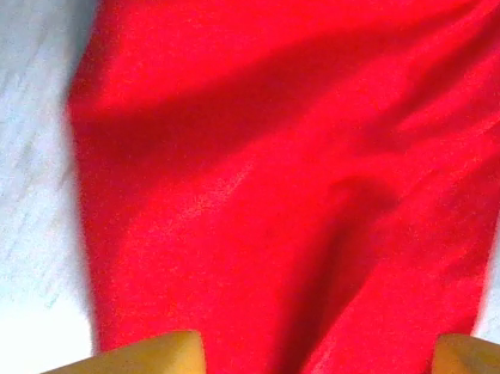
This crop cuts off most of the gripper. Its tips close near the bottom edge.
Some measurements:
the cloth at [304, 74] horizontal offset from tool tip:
0.6cm left
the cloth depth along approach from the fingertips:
11.0cm
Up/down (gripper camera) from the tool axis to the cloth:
up
